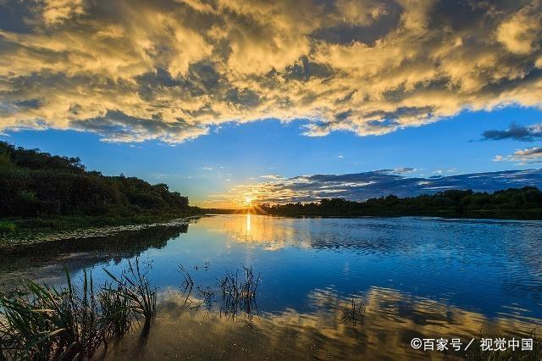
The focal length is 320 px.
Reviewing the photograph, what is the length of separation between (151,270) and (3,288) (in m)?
7.41

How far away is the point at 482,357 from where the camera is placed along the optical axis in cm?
835

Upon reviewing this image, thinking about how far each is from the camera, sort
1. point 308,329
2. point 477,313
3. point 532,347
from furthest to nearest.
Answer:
point 477,313
point 308,329
point 532,347

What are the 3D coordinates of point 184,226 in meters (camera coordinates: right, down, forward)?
(-16.57, 8.81, 61.19)

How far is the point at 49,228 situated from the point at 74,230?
3.79 metres

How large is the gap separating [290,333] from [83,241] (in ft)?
100

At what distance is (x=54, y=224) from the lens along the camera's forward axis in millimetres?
39375

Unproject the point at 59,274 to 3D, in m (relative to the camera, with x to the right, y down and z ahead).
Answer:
(-12.11, 5.41, 18.38)

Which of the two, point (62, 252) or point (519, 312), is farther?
point (62, 252)

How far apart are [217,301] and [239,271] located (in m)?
6.55

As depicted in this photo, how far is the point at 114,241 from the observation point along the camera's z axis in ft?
109

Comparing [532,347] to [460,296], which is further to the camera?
[460,296]

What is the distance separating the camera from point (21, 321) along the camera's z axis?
279 inches

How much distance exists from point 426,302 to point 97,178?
71.0 m

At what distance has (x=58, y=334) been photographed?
25.6 feet

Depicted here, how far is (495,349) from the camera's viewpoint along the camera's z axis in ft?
28.1

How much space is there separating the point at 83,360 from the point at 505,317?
14.4 meters

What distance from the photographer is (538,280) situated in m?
18.2

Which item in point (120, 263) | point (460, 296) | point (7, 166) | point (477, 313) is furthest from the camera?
point (7, 166)

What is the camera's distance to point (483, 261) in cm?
2397

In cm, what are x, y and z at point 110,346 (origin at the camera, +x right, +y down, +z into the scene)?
(-461, 476, 921)

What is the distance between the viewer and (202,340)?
9.87 m

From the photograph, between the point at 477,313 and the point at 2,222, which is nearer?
the point at 477,313
